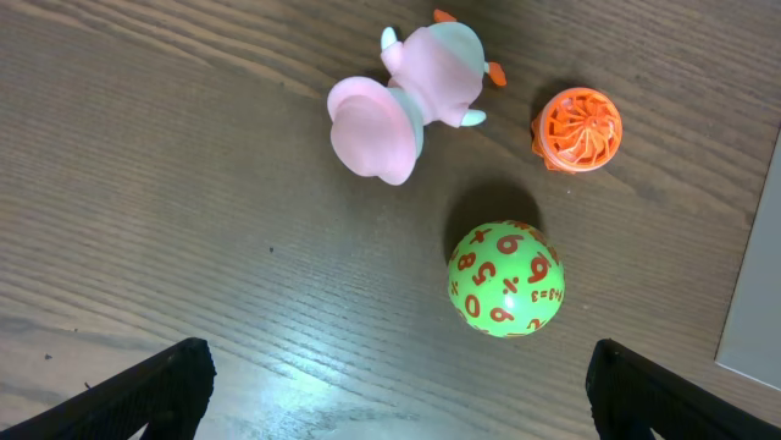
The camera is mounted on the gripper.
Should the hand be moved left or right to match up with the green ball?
Right

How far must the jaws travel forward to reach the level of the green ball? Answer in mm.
~100 mm

